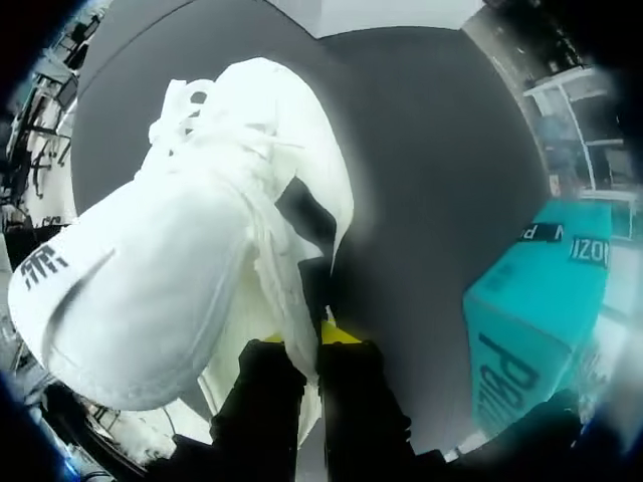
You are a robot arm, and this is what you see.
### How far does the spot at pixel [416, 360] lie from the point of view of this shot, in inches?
8.0 in

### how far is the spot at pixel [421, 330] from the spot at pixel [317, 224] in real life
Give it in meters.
0.161 m

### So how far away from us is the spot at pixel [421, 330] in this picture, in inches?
7.8 in

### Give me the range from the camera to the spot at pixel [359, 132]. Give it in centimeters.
16.8 cm

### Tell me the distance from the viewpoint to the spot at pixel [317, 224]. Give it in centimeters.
17.6 cm

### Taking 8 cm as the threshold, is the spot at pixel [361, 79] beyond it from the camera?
yes

